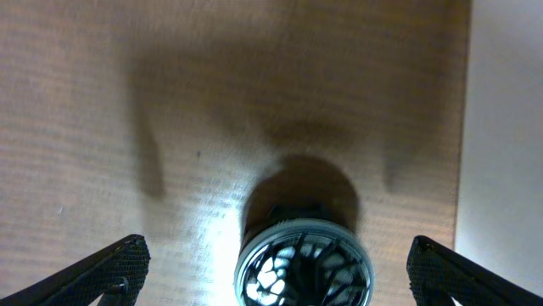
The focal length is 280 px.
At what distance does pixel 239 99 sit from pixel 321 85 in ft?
0.104

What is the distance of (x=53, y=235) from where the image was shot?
116 millimetres

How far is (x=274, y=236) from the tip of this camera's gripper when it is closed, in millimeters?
5

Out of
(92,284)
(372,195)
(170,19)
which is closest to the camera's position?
(92,284)

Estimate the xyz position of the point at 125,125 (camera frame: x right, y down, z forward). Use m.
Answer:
(-0.057, -0.011, 0.105)

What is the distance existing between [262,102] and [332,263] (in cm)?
6.4

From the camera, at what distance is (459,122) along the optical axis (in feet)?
0.361

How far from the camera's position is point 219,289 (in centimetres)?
12.6

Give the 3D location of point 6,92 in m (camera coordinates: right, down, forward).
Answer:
(-0.098, -0.023, 0.100)

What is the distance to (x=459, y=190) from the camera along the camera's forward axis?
11.8 cm

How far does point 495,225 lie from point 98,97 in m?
0.175

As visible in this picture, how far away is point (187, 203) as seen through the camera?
0.376ft

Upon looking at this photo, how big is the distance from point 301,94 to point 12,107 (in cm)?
10.8

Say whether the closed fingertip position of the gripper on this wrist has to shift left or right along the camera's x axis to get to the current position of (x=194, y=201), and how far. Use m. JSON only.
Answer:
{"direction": "left", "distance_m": 0.032}

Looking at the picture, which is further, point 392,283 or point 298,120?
point 392,283

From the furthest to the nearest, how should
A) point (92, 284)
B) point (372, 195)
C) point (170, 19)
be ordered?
point (372, 195) > point (170, 19) > point (92, 284)

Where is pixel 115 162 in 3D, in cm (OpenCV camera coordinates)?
(-6.3, 0.4, 10.9)

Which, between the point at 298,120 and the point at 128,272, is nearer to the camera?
the point at 128,272

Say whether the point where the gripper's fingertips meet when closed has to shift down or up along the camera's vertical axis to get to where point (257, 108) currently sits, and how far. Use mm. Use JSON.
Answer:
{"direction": "up", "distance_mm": 51}

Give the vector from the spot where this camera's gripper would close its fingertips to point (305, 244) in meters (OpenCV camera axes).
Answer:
(0.012, -0.002, 0.001)

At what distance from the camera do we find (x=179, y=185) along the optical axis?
0.369 ft

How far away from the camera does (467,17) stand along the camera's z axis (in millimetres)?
100

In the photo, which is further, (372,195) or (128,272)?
(372,195)

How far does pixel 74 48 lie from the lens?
9.7 centimetres

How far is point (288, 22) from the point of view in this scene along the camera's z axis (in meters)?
0.098

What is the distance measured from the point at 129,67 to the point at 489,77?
0.137 metres

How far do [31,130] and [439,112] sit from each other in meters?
0.159
